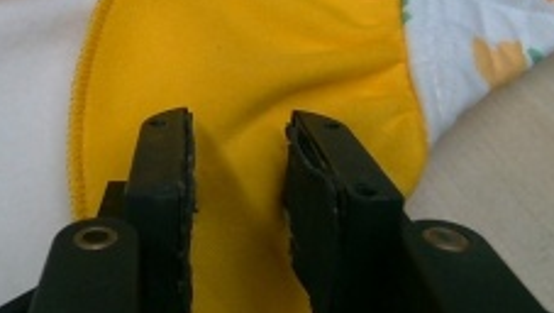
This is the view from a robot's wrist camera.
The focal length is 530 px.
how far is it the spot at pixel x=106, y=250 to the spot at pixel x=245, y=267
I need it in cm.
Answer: Around 3 cm
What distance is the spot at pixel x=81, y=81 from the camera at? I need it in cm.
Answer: Around 9 cm
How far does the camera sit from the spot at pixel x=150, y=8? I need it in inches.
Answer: Around 4 in
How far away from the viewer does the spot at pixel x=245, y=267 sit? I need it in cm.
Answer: Around 9 cm
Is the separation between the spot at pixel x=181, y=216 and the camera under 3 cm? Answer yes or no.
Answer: No
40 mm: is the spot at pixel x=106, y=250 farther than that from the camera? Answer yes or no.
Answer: Yes
